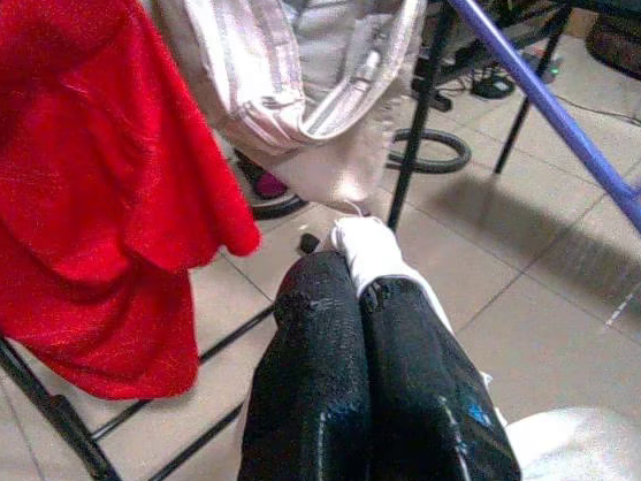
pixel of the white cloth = (x=364, y=247)
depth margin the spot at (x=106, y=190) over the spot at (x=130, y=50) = 3 inches
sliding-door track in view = no
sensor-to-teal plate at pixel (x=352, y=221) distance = not in frame
